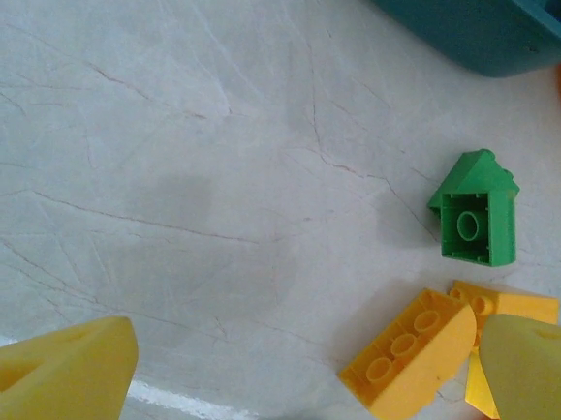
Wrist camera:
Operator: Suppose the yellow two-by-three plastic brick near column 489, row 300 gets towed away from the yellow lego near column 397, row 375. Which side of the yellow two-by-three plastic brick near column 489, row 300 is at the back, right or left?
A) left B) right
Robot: A)
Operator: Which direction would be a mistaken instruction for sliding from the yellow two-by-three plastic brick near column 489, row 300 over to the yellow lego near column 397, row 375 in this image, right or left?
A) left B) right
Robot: B)
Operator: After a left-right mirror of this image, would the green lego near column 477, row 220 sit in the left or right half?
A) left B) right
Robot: A)
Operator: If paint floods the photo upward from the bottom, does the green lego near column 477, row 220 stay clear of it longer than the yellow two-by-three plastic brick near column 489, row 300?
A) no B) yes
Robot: B)
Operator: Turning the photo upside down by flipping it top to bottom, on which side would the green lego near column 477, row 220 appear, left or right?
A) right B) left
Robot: A)
